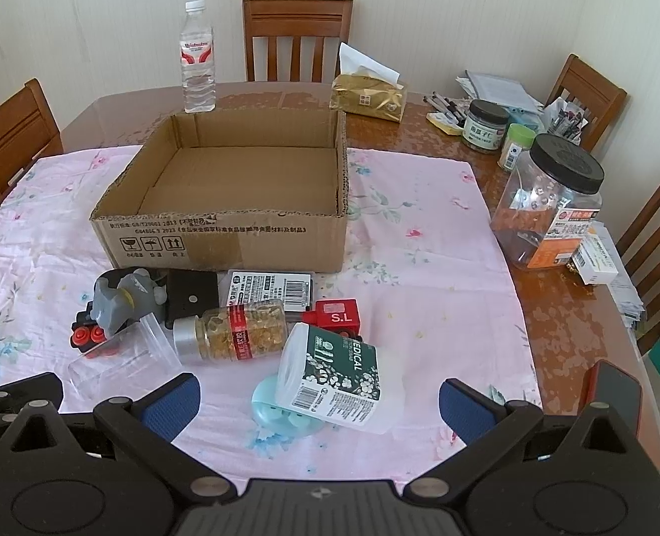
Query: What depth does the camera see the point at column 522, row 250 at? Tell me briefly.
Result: The camera sees the point at column 522, row 250 at a depth of 39.9 centimetres.
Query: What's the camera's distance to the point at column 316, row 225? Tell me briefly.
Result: The z-distance from the camera to the point at column 316, row 225 is 32.6 centimetres.
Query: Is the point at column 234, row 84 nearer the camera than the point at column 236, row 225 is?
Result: No
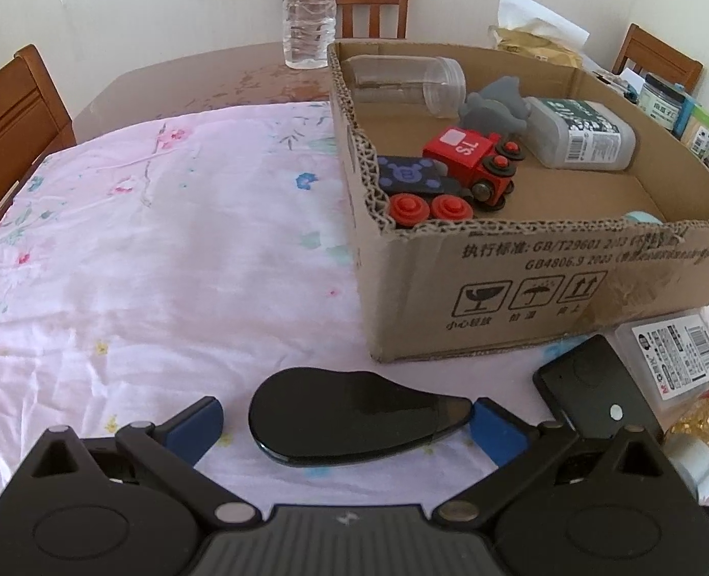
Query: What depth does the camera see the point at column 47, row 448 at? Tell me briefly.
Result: The camera sees the point at column 47, row 448 at a depth of 6.6 centimetres.
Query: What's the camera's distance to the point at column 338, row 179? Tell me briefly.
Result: The z-distance from the camera to the point at column 338, row 179 is 24.9 centimetres.
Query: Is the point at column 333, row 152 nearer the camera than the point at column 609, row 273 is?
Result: No
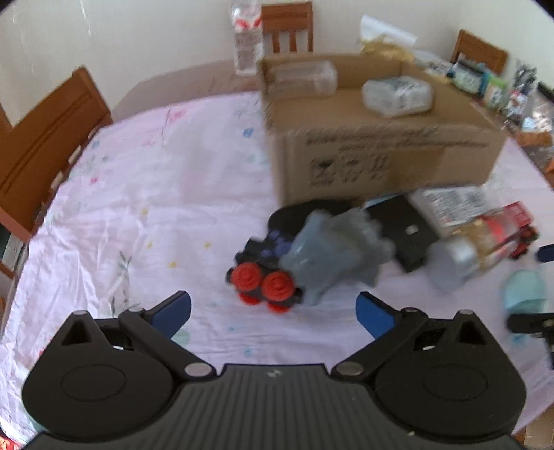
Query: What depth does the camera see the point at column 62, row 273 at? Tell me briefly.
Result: The camera sees the point at column 62, row 273 at a depth of 19.8 centimetres.
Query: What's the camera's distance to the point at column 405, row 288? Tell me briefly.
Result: The z-distance from the camera to the point at column 405, row 288 is 17.4 centimetres.
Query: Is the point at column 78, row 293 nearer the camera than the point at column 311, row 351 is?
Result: No
